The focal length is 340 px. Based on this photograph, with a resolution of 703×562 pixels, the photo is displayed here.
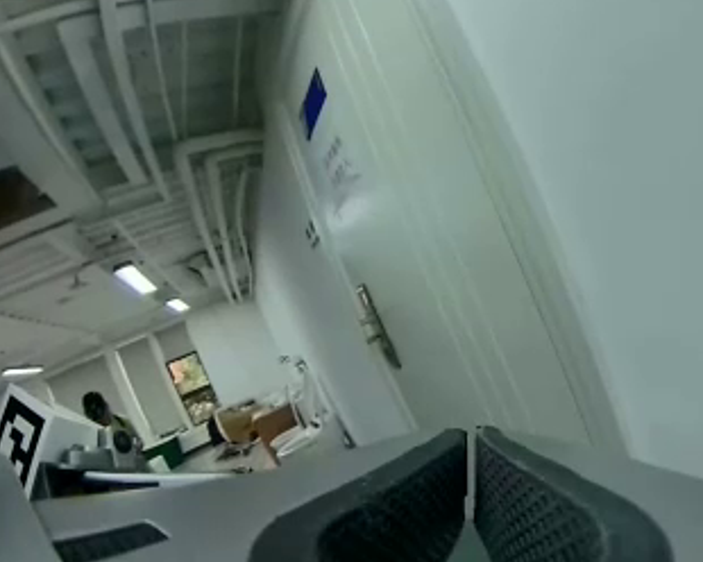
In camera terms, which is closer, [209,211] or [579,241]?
[579,241]

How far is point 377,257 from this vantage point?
116.2cm

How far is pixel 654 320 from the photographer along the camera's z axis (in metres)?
0.352

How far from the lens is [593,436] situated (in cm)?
53.3

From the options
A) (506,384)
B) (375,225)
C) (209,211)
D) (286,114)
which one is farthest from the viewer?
(209,211)

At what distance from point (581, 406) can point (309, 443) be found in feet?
11.843

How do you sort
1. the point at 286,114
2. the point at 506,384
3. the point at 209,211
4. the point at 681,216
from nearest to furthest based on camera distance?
the point at 681,216
the point at 506,384
the point at 286,114
the point at 209,211

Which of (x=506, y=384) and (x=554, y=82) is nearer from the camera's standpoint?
(x=554, y=82)

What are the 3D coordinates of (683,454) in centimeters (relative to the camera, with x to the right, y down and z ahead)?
(51.0, 30.7, 35.1)

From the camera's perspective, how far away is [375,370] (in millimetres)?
1667

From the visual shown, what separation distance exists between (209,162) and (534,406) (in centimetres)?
243.5

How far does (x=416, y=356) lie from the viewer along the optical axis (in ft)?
3.847

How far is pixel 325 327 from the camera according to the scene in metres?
2.289

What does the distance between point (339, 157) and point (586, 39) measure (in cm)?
93.9

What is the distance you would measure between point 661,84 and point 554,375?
0.548 metres

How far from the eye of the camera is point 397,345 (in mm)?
1288

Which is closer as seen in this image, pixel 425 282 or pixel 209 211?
pixel 425 282

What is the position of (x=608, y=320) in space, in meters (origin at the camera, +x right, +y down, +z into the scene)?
(0.391, 0.070, 0.426)

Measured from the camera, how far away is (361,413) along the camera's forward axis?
2385mm

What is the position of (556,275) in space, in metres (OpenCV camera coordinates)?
(0.336, -0.006, 0.495)

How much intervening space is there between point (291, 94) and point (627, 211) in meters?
1.474

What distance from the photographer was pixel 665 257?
31.2cm

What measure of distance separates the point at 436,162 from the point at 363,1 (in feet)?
1.642
